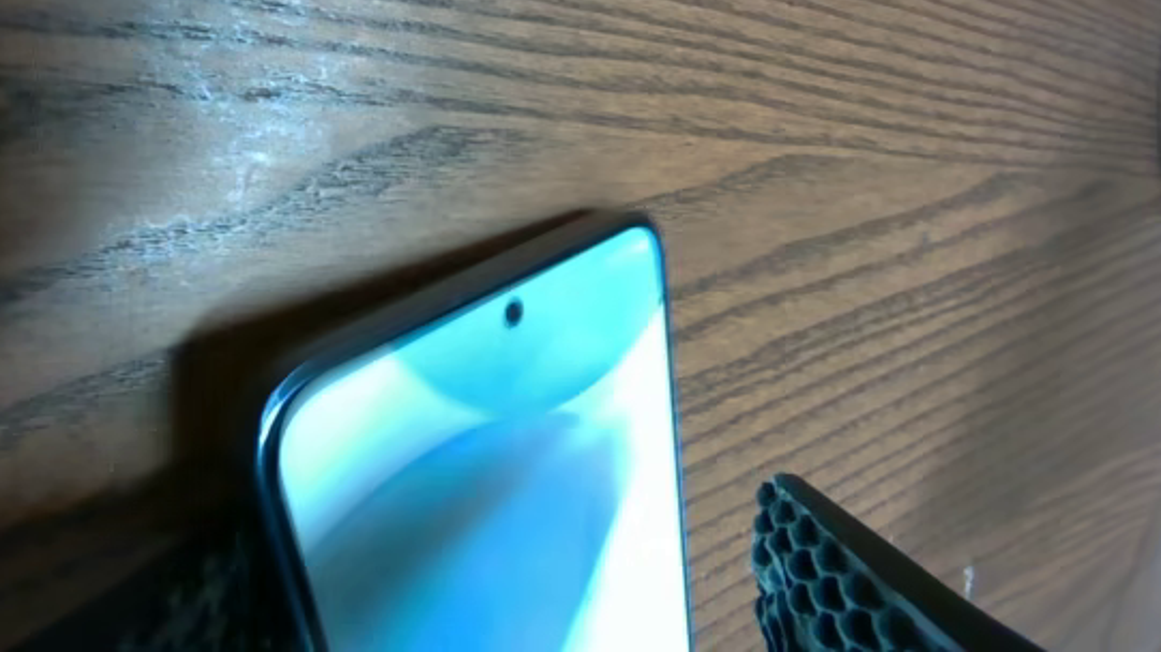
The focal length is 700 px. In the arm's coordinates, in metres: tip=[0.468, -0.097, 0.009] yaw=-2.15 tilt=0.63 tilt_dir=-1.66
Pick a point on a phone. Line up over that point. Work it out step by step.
Phone: pixel (471, 481)
Where the gripper would land: (501, 510)
Offset right in the image ≈ -0.005 m
Offset up in the image ≈ 0.005 m
Image right, in the arm's axes = (cos(yaw), sin(yaw)) = (cos(-2.15), sin(-2.15)) = (-0.547, -0.837)
Image up, in the arm's axes = (-sin(yaw), cos(yaw)) = (0.837, -0.547)
Move = offset right × image right + offset up × image up = -0.005 × (-0.547, -0.837) + 0.005 × (0.837, -0.547) = (0.007, 0.001) m
Target = tip + move = (0.468, -0.097) + (0.007, 0.001) = (0.475, -0.096) m
Length of the move = √(0.007² + 0.001²) = 0.007 m
Lined up before moving (within 0.02 m)? 0.007 < 0.02, so yes
